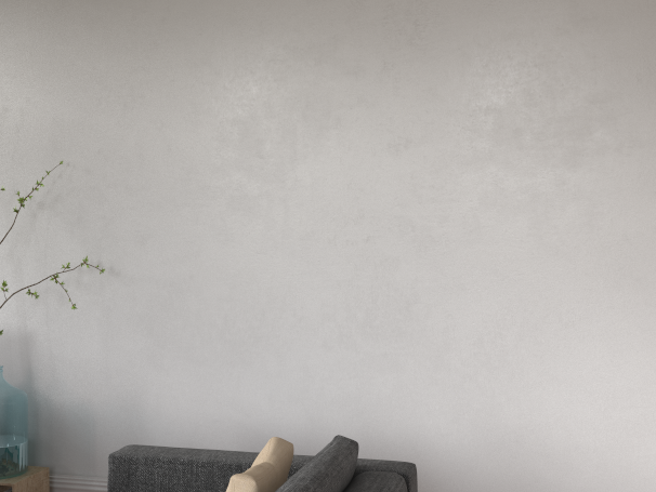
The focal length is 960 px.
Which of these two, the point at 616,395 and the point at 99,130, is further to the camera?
the point at 99,130

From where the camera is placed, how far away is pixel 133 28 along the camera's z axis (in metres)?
5.01

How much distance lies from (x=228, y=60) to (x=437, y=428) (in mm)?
2117

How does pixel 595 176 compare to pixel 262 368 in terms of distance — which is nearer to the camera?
pixel 595 176

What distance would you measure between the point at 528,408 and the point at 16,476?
8.46 feet

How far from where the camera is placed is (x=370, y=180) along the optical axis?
4.73m

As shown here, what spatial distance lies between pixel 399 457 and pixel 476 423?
1.36ft

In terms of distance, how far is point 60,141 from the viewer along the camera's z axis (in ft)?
16.8

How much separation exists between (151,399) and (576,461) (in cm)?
214

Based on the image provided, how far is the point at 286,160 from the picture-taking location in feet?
15.9

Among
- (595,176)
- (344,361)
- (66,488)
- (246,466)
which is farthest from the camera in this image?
(66,488)

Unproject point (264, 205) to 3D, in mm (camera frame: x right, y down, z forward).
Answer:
(-323, -204, 4864)

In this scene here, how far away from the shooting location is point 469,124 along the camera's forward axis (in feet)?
15.1

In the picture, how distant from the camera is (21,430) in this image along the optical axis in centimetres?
488

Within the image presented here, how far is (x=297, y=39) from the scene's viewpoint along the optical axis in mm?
4804

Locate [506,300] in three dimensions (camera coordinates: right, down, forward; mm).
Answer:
(836, 254, 4598)

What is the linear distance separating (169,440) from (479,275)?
1.82m

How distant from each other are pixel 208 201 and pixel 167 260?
0.38 metres

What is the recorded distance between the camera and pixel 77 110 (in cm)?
510

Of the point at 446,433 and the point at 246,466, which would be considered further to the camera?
the point at 446,433

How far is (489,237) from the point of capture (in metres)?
4.61

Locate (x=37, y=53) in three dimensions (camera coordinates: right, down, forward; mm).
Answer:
(-1592, -1056, 5145)

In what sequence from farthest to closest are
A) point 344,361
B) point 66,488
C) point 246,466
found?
1. point 66,488
2. point 344,361
3. point 246,466
